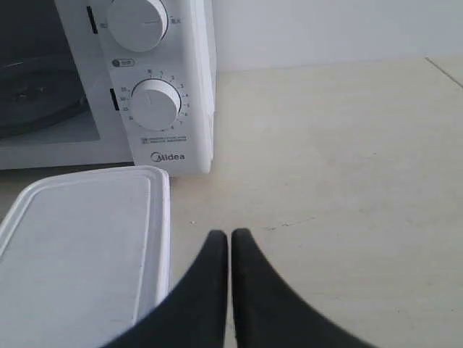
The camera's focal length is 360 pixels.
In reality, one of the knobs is 4.5 cm wide.
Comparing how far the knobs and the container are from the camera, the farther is the knobs.
